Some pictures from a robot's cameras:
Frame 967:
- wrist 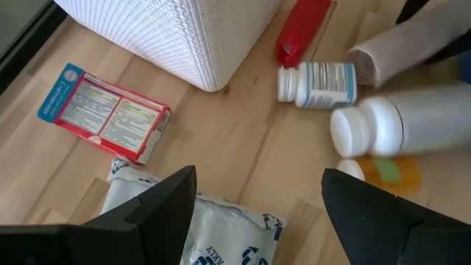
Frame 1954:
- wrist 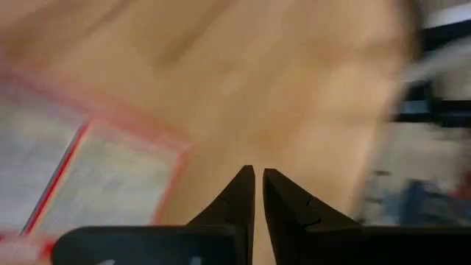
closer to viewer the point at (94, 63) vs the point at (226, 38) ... The point at (94, 63)
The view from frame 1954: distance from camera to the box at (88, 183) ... 13.3cm
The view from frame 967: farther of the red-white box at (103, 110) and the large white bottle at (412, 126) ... The red-white box
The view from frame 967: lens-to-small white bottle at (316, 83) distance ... 27.7cm
